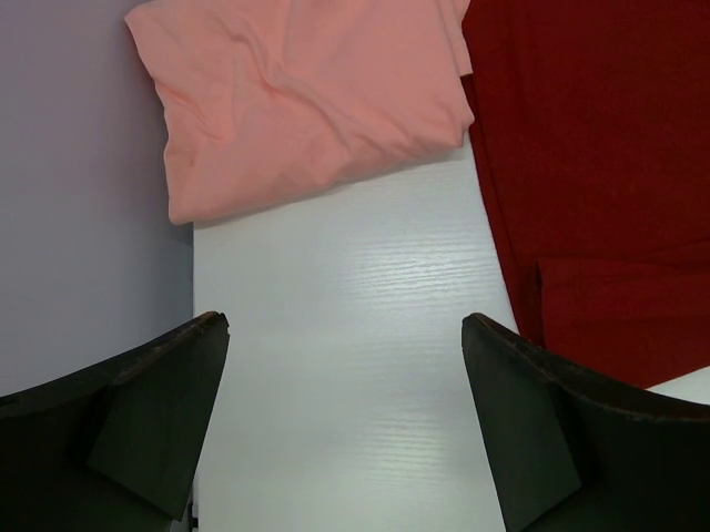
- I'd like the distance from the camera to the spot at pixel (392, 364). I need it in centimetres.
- 31.5 cm.
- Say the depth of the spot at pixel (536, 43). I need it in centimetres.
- 31.2 cm.
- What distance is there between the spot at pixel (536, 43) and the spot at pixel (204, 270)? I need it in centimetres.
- 30.7 cm.
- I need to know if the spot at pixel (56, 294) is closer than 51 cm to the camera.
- Yes.
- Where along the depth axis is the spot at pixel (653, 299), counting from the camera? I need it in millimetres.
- 257 mm.
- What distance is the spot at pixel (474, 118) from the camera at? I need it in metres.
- 0.316 m.
